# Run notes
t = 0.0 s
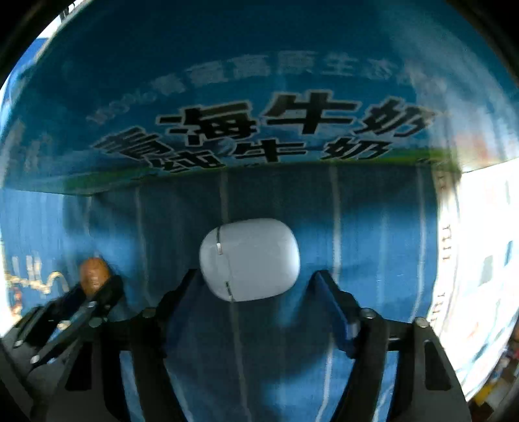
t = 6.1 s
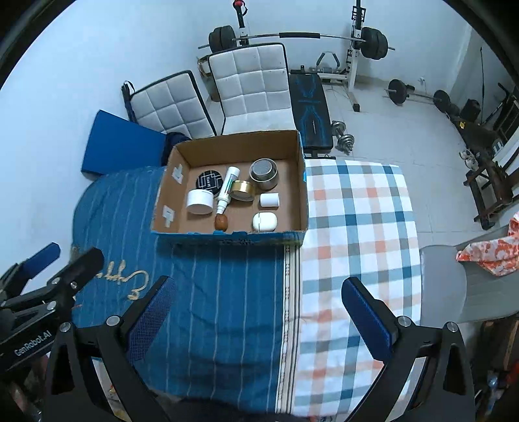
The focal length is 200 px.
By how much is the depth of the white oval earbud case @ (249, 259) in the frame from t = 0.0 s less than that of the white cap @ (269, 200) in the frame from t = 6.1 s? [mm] 353
